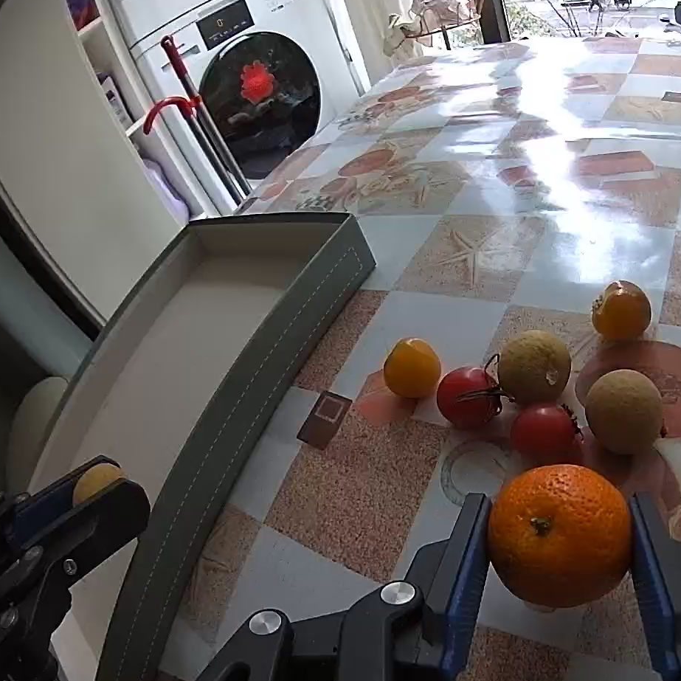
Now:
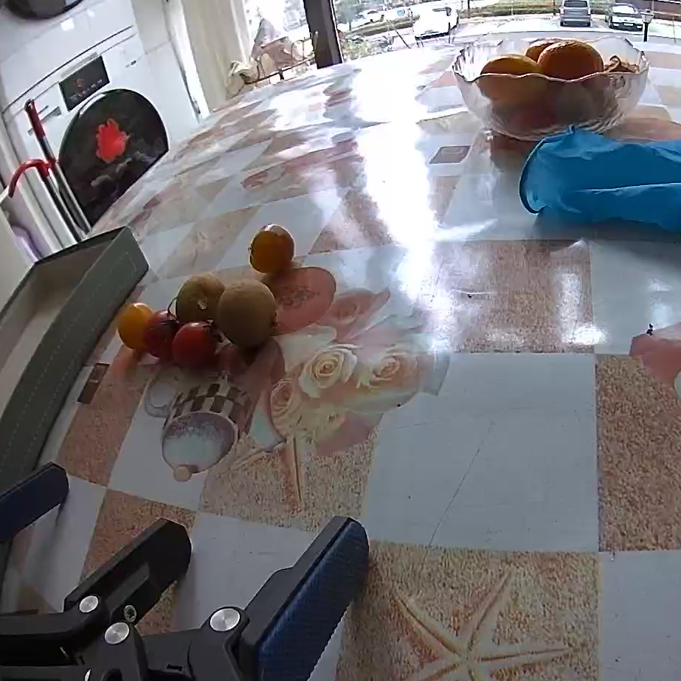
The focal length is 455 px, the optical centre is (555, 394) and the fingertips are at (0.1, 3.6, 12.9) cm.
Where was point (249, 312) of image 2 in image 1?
[644, 419]
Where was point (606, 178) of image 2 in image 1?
out of view
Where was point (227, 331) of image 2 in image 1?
[595, 425]
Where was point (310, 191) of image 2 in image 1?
[614, 220]
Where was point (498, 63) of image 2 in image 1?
out of view
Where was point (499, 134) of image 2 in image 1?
out of view
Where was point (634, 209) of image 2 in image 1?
out of view
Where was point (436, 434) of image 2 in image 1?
out of view
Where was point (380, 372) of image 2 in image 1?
out of view
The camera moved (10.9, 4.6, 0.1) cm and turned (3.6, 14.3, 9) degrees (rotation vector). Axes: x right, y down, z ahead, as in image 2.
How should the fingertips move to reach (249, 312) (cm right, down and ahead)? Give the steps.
Same point in image 1: (644, 419)
Lens distortion: too large to triangulate
Estimated depth ~ 14.0 cm
Right of the camera ~ -11.4 cm
Down from the camera ~ -3.1 cm
From the fingertips = (right, down, depth) - fingertips = (-11.4, -3.1, 14.0) - (0.1, 3.6, 12.9) = (-11.5, -6.7, 1.1) cm
Between the fingers? no
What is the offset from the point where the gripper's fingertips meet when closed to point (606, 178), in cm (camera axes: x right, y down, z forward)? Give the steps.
Same point in image 1: out of view, so can't triangulate
Estimated depth ~ 18.5 cm
Right of the camera ~ 2.2 cm
Down from the camera ~ -9.6 cm
From the fingertips = (right, down, depth) - fingertips = (2.2, -9.6, 18.5) - (0.1, 3.6, 12.9) = (2.1, -13.2, 5.6) cm
Between the fingers? no
